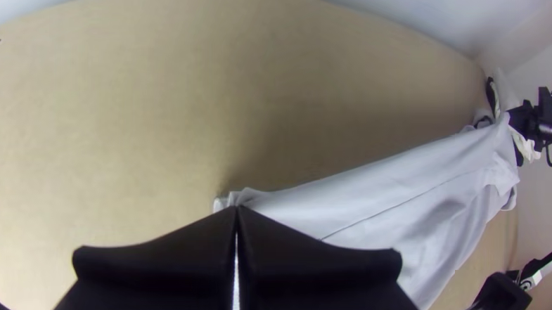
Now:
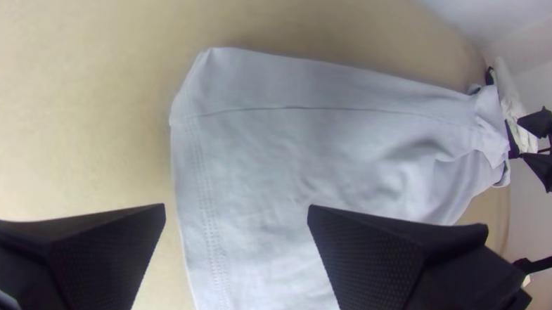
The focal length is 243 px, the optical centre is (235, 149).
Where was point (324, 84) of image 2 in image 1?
[346, 173]
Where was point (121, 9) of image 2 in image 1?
[127, 109]
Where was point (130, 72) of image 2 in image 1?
[152, 190]
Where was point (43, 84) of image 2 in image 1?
[59, 203]
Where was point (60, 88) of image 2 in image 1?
[78, 208]
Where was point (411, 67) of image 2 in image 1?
[422, 118]
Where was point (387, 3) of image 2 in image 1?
[395, 46]
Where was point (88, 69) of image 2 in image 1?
[105, 188]
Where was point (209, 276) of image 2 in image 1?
out of view
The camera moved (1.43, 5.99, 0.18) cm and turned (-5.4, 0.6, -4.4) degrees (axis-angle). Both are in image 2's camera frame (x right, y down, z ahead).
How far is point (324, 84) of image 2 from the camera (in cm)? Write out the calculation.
Same point in image 1: (346, 173)
Lens distortion: too large to triangulate
Depth by eye ≈ 17.7 cm
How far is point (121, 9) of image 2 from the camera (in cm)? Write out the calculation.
Same point in image 1: (127, 109)
Lens distortion: too large to triangulate
Depth by eye ≈ 14.9 cm
